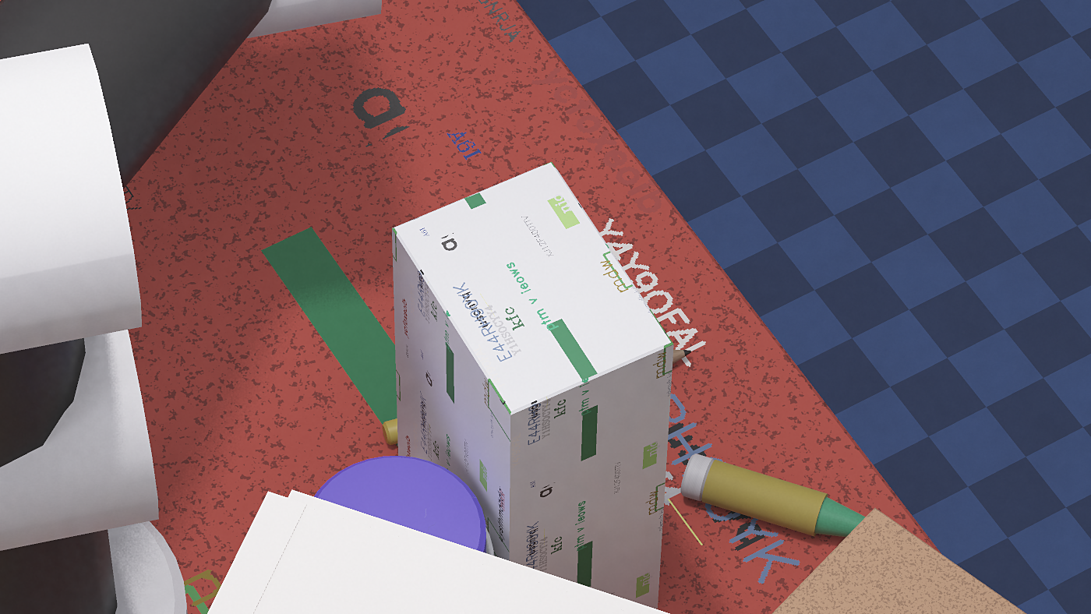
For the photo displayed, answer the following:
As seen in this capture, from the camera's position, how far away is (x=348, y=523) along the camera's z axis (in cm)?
135.0

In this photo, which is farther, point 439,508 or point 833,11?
point 833,11

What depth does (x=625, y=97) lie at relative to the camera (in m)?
2.625

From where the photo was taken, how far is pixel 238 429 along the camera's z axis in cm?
166.8

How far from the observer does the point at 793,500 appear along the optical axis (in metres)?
1.634

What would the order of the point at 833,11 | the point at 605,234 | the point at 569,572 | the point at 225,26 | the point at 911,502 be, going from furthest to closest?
the point at 833,11, the point at 911,502, the point at 605,234, the point at 569,572, the point at 225,26

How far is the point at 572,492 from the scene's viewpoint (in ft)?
5.014

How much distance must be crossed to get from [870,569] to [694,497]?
3.36 inches

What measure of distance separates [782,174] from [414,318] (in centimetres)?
108.0

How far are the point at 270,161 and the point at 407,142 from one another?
0.055m

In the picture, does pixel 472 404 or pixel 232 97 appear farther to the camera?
pixel 232 97

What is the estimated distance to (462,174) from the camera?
1740mm

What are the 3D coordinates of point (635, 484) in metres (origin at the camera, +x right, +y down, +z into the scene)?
(0.031, 0.062, 1.546)

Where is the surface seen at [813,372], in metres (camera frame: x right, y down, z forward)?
(0.152, 0.037, 2.512)

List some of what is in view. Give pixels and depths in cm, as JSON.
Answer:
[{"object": "box", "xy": [537, 381], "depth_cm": 147.6}]

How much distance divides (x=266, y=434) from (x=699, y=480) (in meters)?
0.165

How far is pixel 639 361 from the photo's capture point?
1484 millimetres

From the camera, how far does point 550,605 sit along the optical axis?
1334 mm
